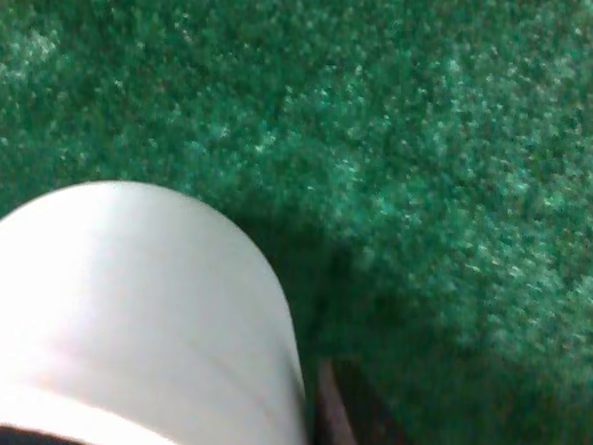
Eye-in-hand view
Question: Give the depth of the spot at x=235, y=199 relative to the camera. Tell me briefly.
Answer: Roughly 20 centimeters.

Question: Please tell me the depth of the spot at x=380, y=373 as seen from the camera. Tell me briefly.
Answer: Roughly 22 centimeters.

Question: Range to the spot at x=393, y=49? Answer in a sentence.
Answer: I'd say 19 centimeters.

Question: Checking: how far is the spot at x=591, y=193 from my camera right now? Tell me briefly.
Answer: 20 centimeters, roughly.

Question: depth of the spot at x=185, y=37
Tell me briefly.
Answer: Looks like 19 centimeters.

Question: Work out how far the spot at x=308, y=307 is from the camera's viewpoint. Answer in a sentence.
Answer: It's 21 centimeters away.

Question: Estimate the camera's range to the spot at x=489, y=267. Tell me briefly.
Answer: Maybe 21 centimeters.

